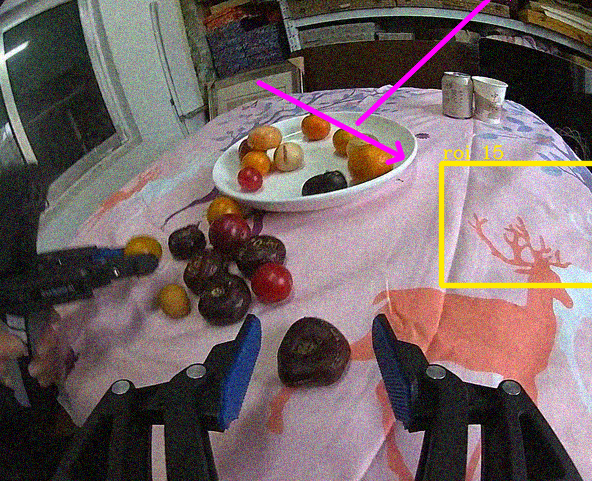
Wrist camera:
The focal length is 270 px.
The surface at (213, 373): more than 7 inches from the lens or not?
nope
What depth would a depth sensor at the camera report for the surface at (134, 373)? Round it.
6 inches
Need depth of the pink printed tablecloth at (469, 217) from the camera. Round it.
8 inches
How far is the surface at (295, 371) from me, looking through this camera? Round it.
5 inches
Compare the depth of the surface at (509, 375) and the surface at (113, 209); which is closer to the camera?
the surface at (509, 375)
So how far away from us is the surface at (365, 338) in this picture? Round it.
6 inches
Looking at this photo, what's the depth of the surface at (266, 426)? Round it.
5 inches
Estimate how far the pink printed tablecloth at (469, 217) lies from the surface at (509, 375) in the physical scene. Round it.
6 inches
